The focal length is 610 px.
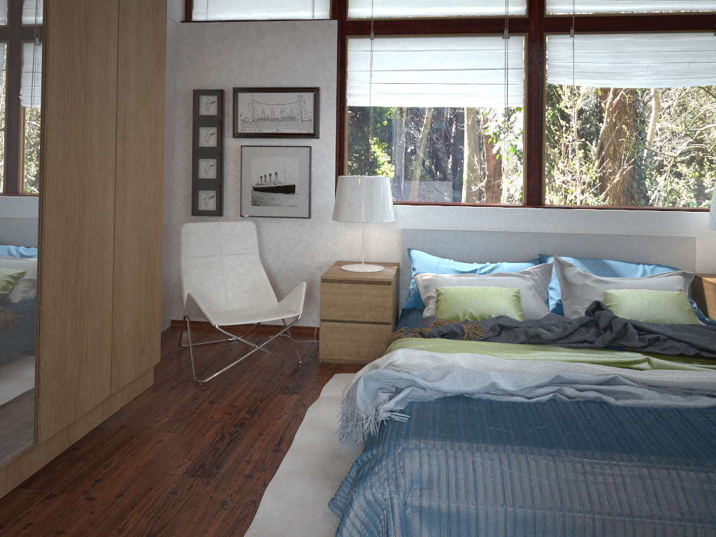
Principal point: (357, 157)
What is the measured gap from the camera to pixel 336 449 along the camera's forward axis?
246cm

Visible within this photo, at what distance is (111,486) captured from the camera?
2.20 meters

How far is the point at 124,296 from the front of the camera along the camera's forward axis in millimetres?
2551

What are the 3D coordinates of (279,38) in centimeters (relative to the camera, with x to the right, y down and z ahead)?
(-56, -85, 431)

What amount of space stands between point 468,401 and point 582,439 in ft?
1.44

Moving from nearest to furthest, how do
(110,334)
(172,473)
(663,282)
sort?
(172,473) < (110,334) < (663,282)

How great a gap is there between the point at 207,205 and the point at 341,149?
1.03 m

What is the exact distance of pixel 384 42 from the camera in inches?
170

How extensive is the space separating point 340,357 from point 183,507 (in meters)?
1.59

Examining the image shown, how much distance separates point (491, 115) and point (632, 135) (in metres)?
0.94

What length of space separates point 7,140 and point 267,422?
1672 mm

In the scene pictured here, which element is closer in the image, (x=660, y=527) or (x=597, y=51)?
(x=660, y=527)

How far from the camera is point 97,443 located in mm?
2529

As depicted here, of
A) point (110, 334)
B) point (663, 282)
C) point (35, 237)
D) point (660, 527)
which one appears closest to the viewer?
point (660, 527)

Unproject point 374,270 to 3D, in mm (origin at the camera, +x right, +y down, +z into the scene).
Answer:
(102, 698, 3789)

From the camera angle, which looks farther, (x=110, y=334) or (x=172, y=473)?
(x=110, y=334)

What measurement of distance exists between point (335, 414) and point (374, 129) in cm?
208

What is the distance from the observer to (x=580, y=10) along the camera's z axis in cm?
413

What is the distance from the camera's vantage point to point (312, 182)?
14.0 ft

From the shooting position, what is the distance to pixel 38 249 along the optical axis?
6.63ft

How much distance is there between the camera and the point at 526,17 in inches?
166

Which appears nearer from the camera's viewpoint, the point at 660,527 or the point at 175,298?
the point at 660,527

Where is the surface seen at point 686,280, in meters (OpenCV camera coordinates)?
(1.94, 0.72, 3.60)
